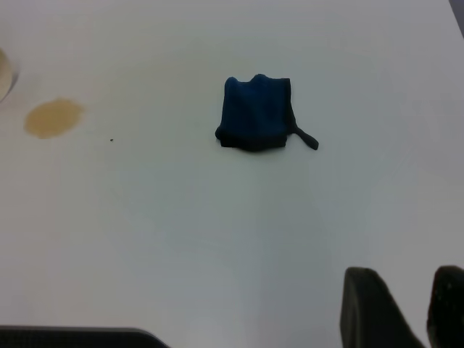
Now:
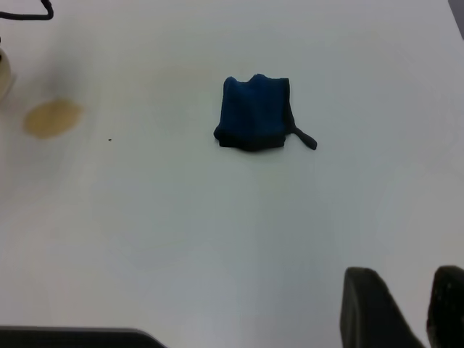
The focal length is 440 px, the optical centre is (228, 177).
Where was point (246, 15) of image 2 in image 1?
[247, 15]
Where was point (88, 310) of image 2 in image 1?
[90, 310]
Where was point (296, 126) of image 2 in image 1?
[298, 126]
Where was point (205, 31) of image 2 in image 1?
[206, 31]
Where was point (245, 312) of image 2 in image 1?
[246, 311]
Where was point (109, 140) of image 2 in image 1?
[111, 140]
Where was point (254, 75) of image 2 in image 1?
[255, 75]
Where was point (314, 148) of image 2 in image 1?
[315, 148]
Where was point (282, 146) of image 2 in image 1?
[283, 146]
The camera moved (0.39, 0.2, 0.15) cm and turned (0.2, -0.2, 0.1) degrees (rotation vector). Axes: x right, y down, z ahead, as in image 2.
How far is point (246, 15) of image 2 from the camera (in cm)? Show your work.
Same point in image 1: (247, 15)
Lens distortion: small
Corrected for the turn = (247, 15) rotated by (-0.2, 0.2, -0.1) degrees = (248, 17)
Shift in x = 248 − 246 = 2 px, too small to triangulate
Depth by eye ≈ 72.3 cm
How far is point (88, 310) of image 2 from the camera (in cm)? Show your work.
Same point in image 1: (90, 310)
Lens distortion: small
Corrected for the turn = (90, 310) rotated by (-0.2, 0.2, -0.1) degrees = (92, 312)
Shift in x = 92 − 88 = 4 px, too small to triangulate
Depth by eye ≈ 47.0 cm
